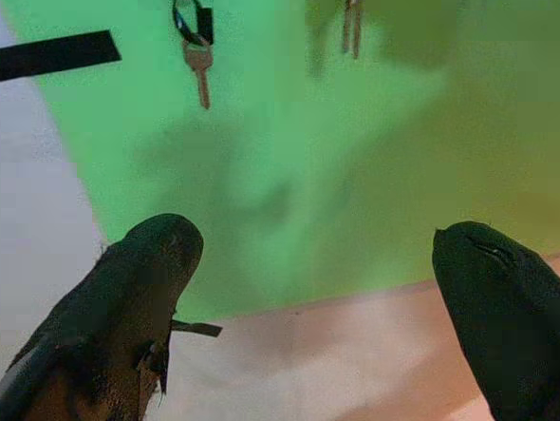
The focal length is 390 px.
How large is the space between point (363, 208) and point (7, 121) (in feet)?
0.86

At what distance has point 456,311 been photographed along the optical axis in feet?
0.28

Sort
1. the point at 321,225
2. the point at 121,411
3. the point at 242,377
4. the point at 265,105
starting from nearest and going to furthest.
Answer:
1. the point at 121,411
2. the point at 265,105
3. the point at 321,225
4. the point at 242,377

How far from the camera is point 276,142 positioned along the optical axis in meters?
0.28

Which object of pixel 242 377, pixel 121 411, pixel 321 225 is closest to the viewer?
pixel 121 411

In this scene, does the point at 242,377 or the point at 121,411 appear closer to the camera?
the point at 121,411

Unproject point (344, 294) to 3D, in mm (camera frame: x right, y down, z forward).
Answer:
(65, 84, 392)

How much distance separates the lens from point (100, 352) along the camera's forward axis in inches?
2.32

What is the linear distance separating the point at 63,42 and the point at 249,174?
0.14 meters

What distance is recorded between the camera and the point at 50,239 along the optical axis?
293 millimetres

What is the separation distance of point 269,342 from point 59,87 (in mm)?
309

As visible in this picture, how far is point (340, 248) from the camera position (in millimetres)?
352

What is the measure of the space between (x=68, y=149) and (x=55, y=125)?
17 mm

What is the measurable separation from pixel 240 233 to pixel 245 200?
33mm

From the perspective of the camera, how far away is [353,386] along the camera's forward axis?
0.51m

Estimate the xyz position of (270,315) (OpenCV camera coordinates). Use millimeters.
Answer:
(-9, 105, 390)

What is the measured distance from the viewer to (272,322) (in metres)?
0.40

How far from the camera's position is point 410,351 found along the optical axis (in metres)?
0.48

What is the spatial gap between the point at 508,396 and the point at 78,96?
256 millimetres

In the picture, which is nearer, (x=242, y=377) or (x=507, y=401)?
(x=507, y=401)

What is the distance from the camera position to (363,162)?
30.1 centimetres

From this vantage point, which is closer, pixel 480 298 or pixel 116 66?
pixel 480 298

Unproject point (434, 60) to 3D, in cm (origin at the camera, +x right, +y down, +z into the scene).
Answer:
(10.4, -10.1, 26.1)
